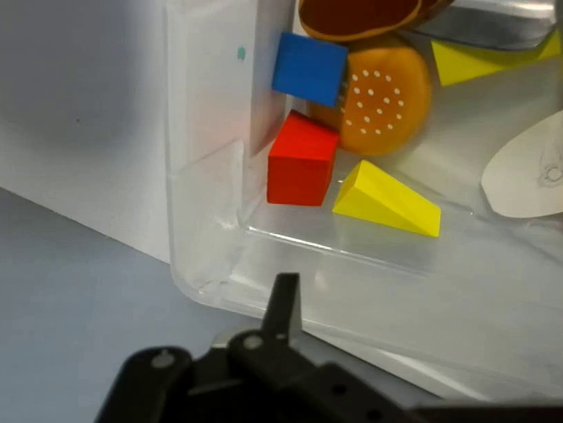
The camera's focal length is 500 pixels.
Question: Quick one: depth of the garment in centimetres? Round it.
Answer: I can't see the garment here.

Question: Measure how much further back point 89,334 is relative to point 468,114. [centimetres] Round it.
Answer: 11 centimetres

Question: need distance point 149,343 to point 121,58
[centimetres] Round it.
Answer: 21 centimetres

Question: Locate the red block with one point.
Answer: 300,161

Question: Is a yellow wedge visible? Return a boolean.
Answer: True

